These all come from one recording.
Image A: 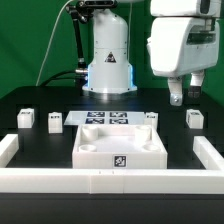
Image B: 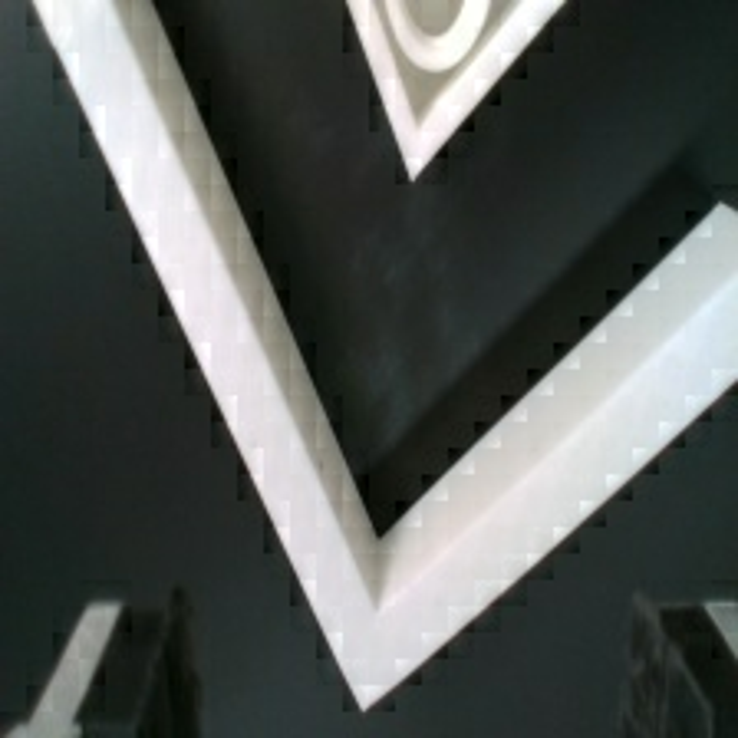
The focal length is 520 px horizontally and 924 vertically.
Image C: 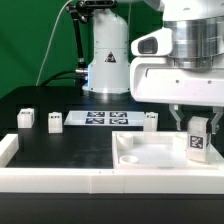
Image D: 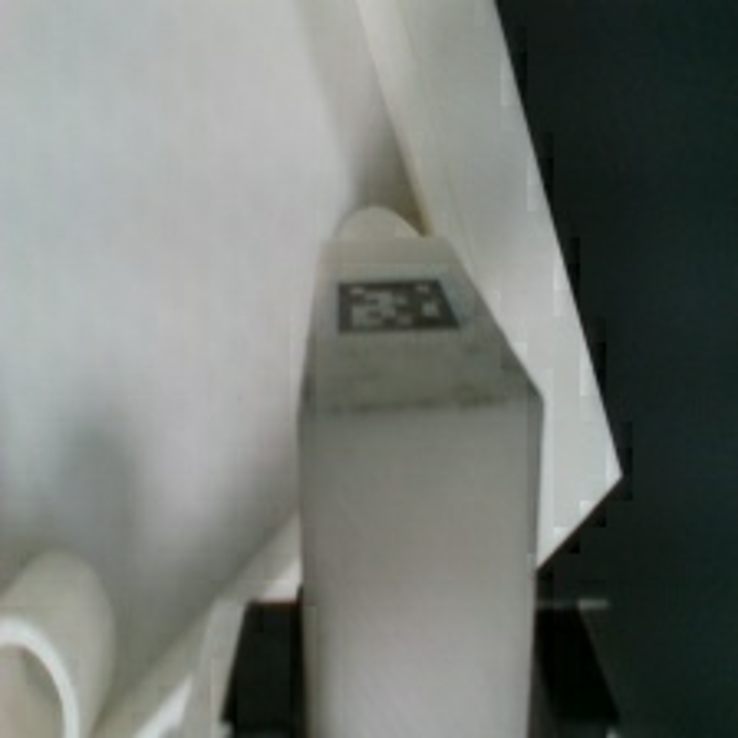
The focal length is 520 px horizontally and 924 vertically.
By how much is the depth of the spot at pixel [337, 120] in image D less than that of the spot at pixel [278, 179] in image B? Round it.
4 cm

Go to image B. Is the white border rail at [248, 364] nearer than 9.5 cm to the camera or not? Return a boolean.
False

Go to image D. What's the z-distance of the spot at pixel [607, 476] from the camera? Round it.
14 cm

